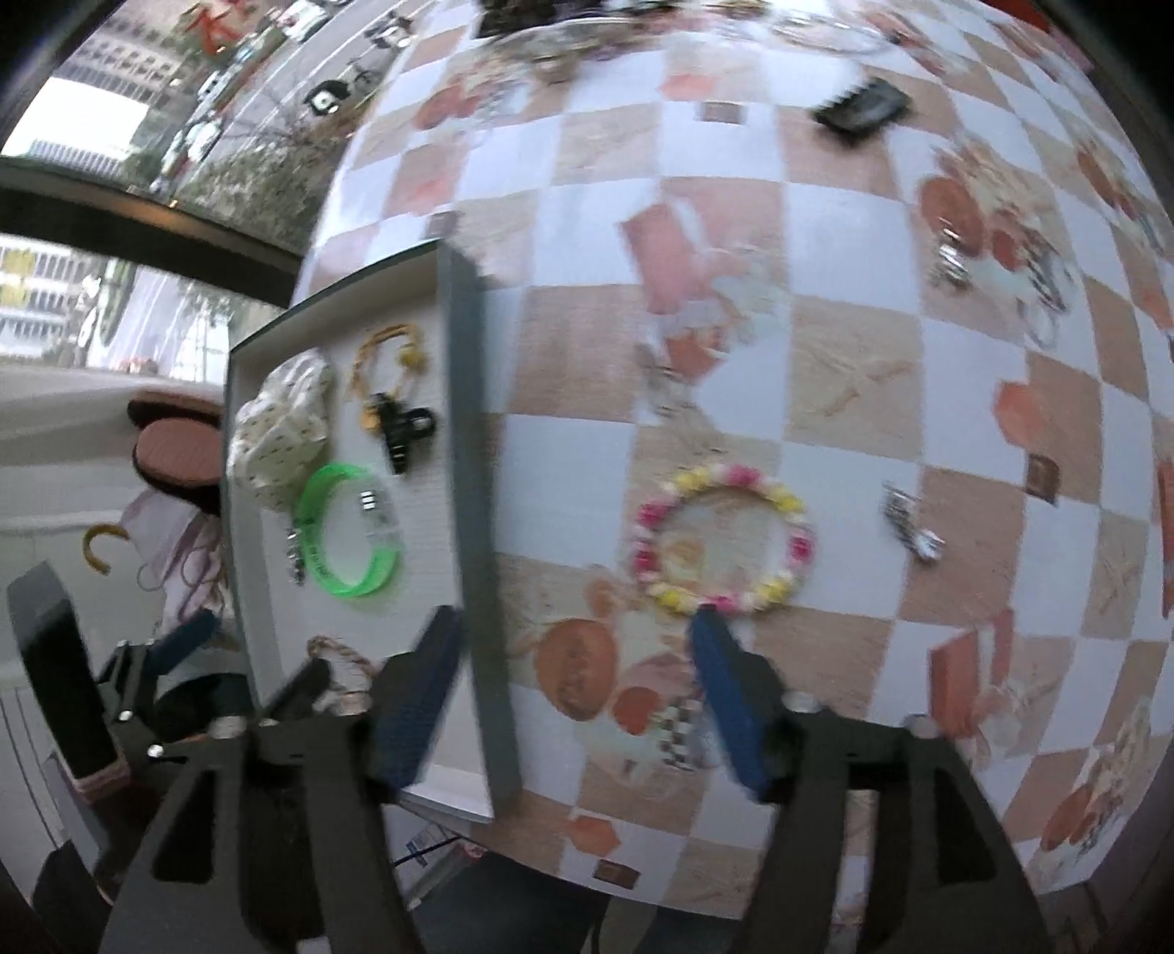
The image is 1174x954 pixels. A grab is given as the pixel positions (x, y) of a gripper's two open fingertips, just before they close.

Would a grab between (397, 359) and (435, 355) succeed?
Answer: Yes

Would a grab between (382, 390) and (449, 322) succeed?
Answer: No

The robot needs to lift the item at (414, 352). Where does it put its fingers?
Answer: [[395, 355], [439, 357]]

